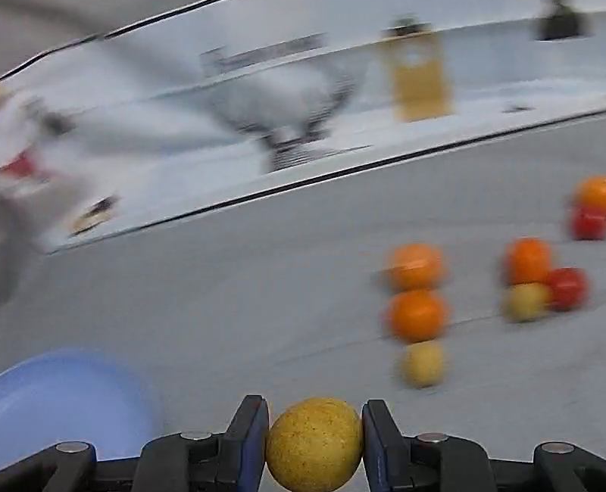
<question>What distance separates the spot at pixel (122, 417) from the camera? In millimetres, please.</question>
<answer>368</answer>
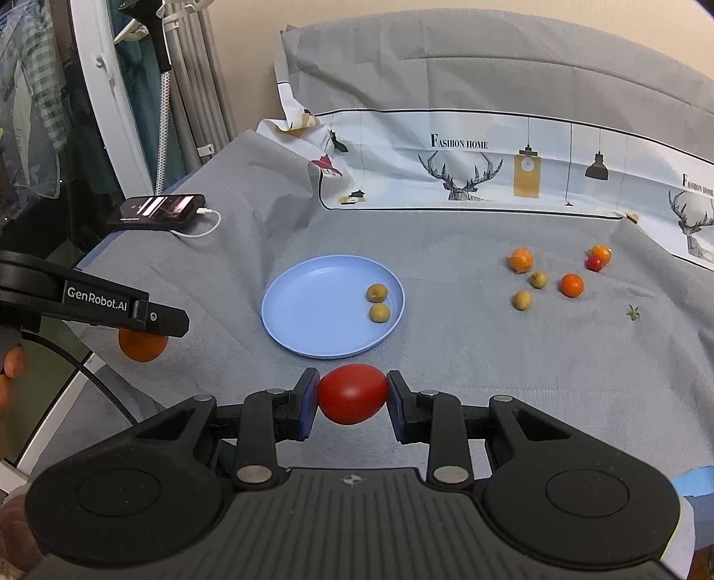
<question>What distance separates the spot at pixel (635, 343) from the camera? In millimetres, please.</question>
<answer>357</answer>
